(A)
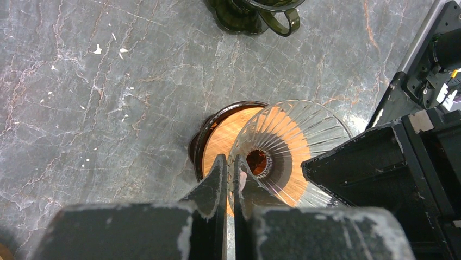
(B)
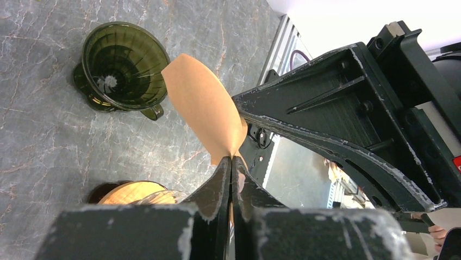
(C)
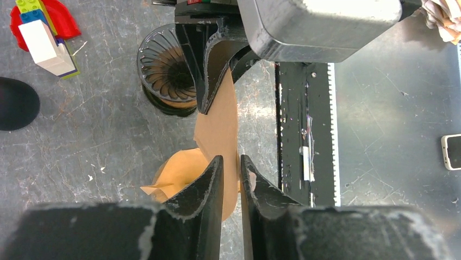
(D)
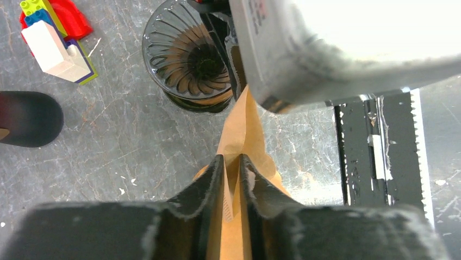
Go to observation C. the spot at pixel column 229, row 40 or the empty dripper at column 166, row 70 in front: the spot at pixel column 229, row 40
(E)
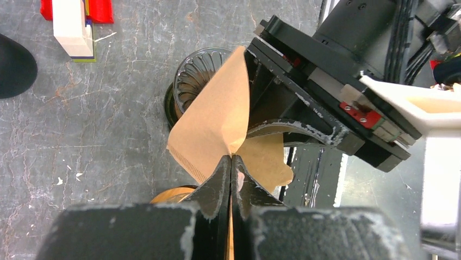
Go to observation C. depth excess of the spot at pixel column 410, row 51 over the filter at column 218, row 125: 36.7 cm
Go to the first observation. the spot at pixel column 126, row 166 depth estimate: 25.9 cm
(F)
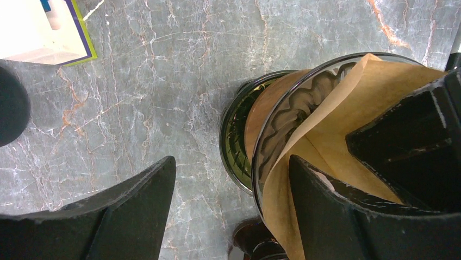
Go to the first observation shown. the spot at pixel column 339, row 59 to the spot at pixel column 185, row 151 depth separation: 6.9 cm
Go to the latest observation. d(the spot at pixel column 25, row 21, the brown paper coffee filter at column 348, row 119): 21.6 cm
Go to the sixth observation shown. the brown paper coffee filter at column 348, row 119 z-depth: 13.4 cm
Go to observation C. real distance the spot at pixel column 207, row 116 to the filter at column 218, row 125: 2.7 cm
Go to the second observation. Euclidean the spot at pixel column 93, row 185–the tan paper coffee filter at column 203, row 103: 25.3 cm
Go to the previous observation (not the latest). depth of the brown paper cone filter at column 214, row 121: 15.1 cm
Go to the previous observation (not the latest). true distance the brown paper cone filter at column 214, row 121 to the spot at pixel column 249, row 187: 6.7 cm
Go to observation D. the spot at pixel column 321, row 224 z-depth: 3.2 cm
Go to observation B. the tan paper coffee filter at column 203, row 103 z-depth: 14.9 cm
